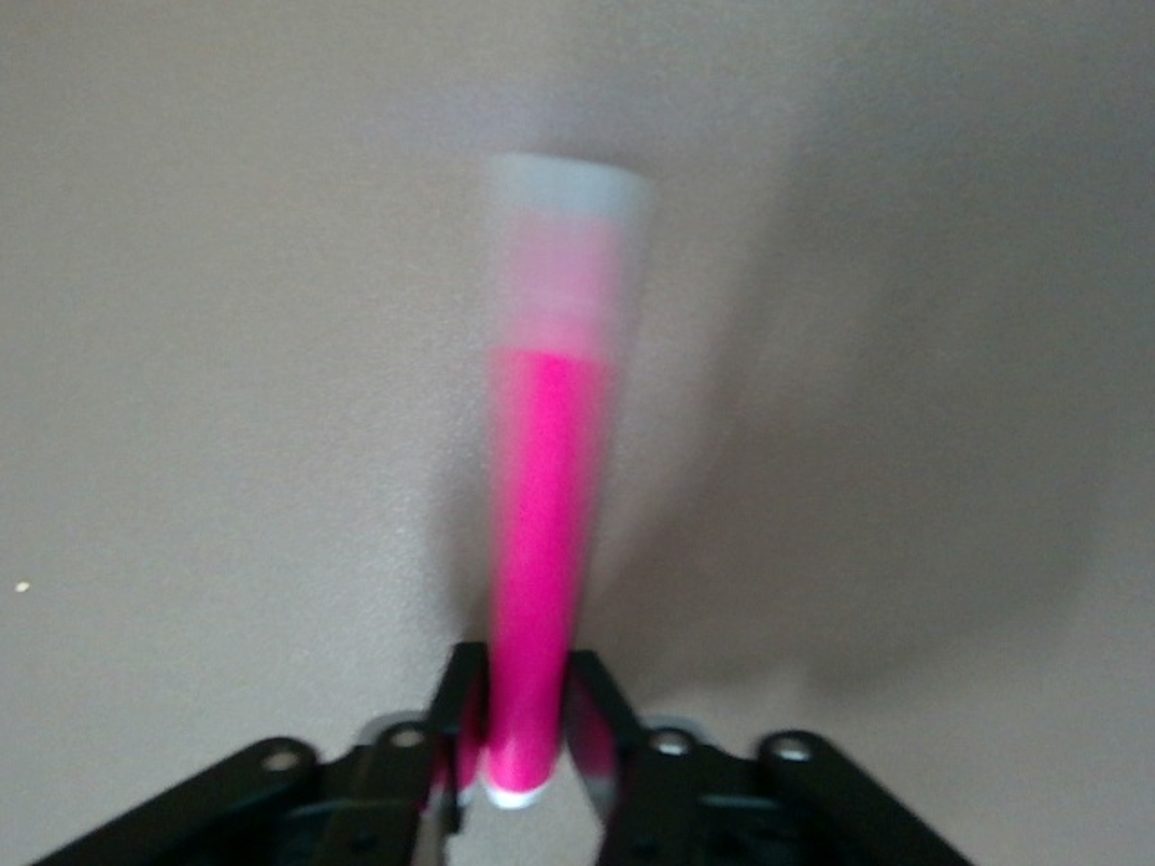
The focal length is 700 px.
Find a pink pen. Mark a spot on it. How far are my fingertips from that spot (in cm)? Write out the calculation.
Where the fingertips would meet: at (536, 690), depth ≈ 16.4 cm
Pink pen: at (571, 215), depth ≈ 14.2 cm
Forward = object depth - fingertip depth = 14.2 - 16.4 = -2.2 cm
Right of the fingertips ≈ 0.9 cm
Down from the fingertips ≈ -10.4 cm
Straight-line distance = √(forward² + right² + down²) = √((-2.2)² + 0.9² + (-10.4)²) = 10.7 cm
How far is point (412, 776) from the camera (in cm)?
10.5
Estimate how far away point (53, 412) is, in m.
0.17
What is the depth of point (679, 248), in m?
0.14
